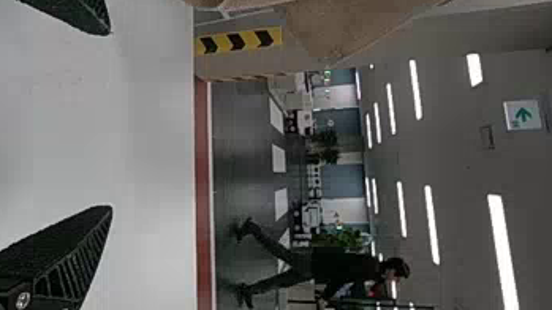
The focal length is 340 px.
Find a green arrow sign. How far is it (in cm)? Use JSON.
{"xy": [524, 116], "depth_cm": 262.6}
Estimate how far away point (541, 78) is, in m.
2.661
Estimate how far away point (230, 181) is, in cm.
368.8
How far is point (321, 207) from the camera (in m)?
9.446
